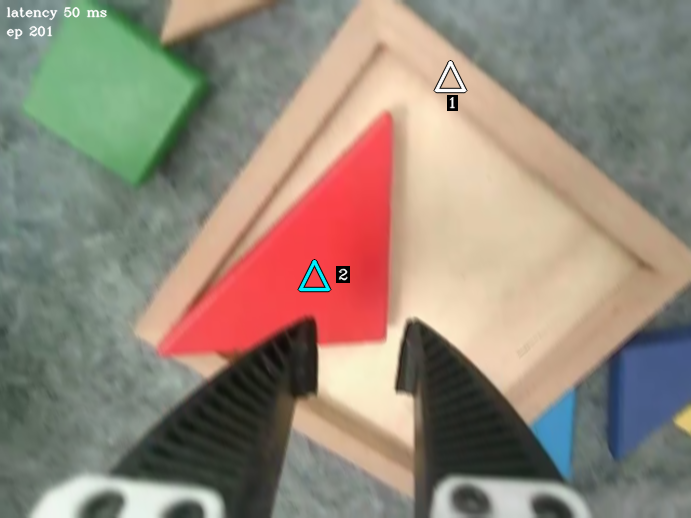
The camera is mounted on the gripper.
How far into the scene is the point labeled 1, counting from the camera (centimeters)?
13.2cm
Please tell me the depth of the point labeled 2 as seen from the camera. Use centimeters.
15.3cm
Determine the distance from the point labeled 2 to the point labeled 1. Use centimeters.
7.0cm
